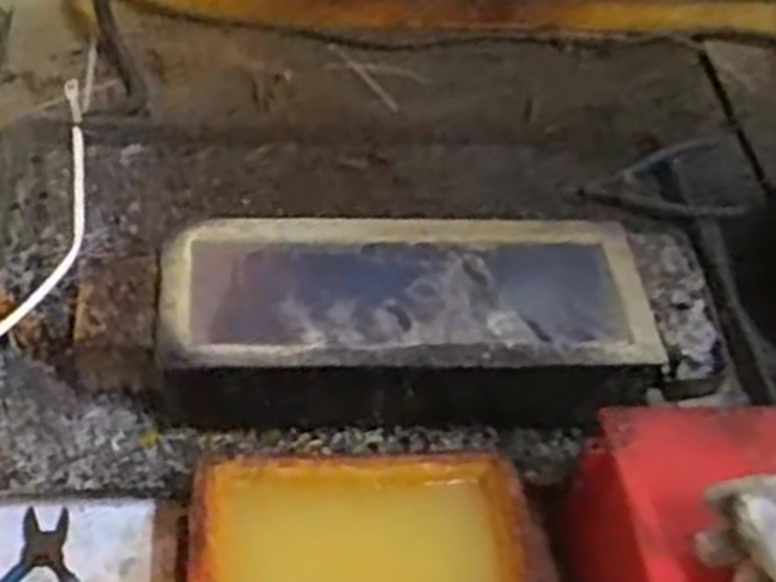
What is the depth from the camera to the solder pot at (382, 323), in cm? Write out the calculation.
Opposite edges: (155, 326), (657, 323)
True size parallel to the image plane ≈ 36.2 cm
Size in the image = √((657 - 155)² + (326 - 323)²) = 502 px
Focal length ≈ 1030 px
Depth = focal length · true size / size in the image = 1030 · 36.2 / 502 = 74.3 cm
